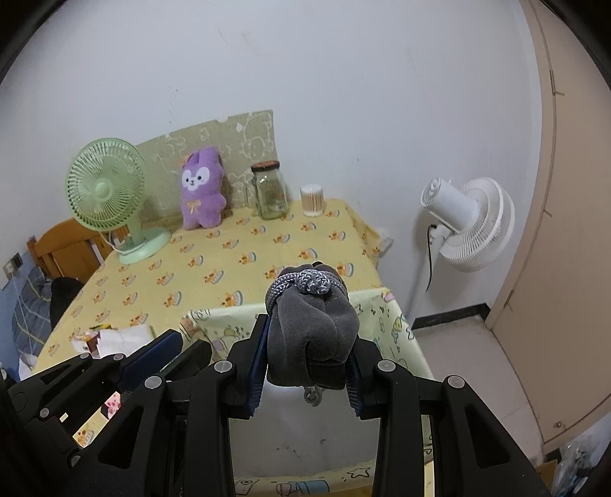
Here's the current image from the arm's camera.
(1) Give me the range from the camera to the green fan at (x=111, y=191).
(A) 20.8 cm
(B) 36.0 cm
(C) 107.8 cm
(D) 62.3 cm
Solution: B
(2) Give me the range from the camera to the point at (x=283, y=301).
(A) 2.6 cm
(B) 9.6 cm
(C) 4.9 cm
(D) 1.3 cm
Solution: B
(3) Give me the range from the camera to the desk at (x=228, y=263).
(A) 82.2 cm
(B) 44.2 cm
Solution: B
(4) Give me the range from the camera to the point at (x=191, y=187).
(A) 54.6 cm
(B) 32.5 cm
Solution: A
(5) Give me the range from the camera to the open fabric bin at (x=385, y=324).
(A) 19.6 cm
(B) 33.2 cm
(C) 56.0 cm
Solution: A
(6) Give me the range from the camera to the fuzzy purple plush at (x=201, y=191).
(A) 87.4 cm
(B) 54.9 cm
Solution: B
(7) Compute the depth of the point at (x=285, y=359) in camera coordinates.
(A) 45.0 cm
(B) 8.6 cm
(C) 14.9 cm
(D) 25.9 cm
Solution: B
(8) Can you measure the green fan at (x=111, y=191) to the grey velvety pouch at (x=310, y=336)?
(A) 93.8 cm
(B) 52.7 cm
(C) 29.6 cm
Solution: B
